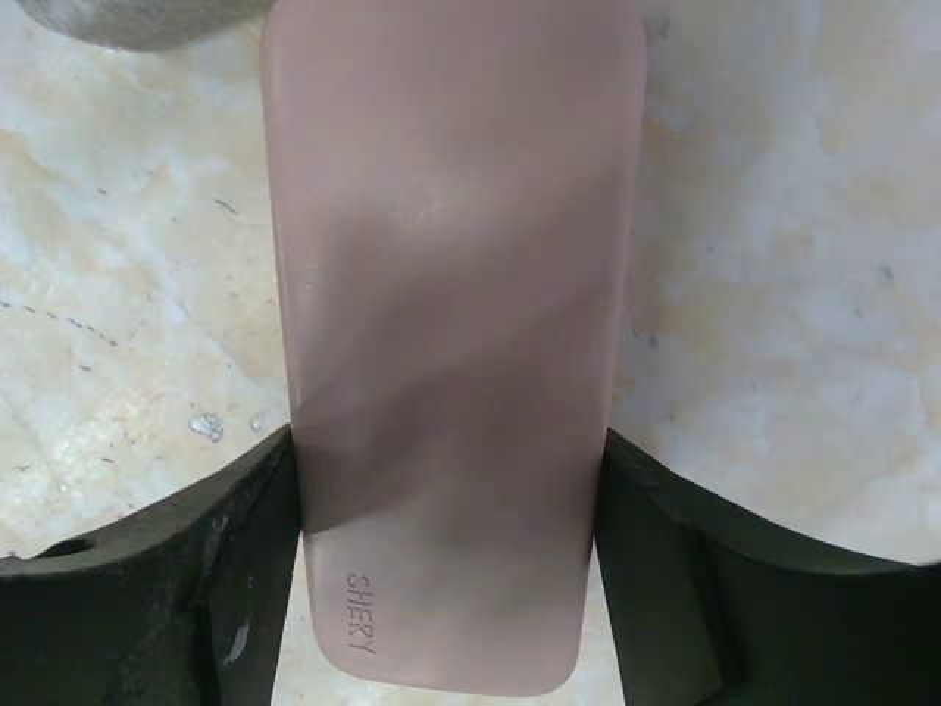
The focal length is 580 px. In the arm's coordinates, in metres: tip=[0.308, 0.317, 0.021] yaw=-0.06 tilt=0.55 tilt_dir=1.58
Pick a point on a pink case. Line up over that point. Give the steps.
Pink case: pixel (456, 265)
Spot straight below the gripper: (456, 436)
Error right in the image: about 0.002 m
Error up in the image: about 0.049 m
Image right, in the arm's axes = (cos(yaw), sin(yaw)) = (cos(-0.06), sin(-0.06)) = (0.998, -0.060)
Image up, in the arm's axes = (-sin(yaw), cos(yaw)) = (0.060, 0.998)
Move = error right * image right + error up * image up = 0.002 * (0.998, -0.060) + 0.049 * (0.060, 0.998) = (0.005, 0.049) m
Goal = tip + move = (0.308, 0.317) + (0.005, 0.049) = (0.313, 0.366) m
Length of the move = sqrt(0.005^2 + 0.049^2) = 0.049 m
Lined up before the move (within 0.02 m)? 0.049 >= 0.02, so no
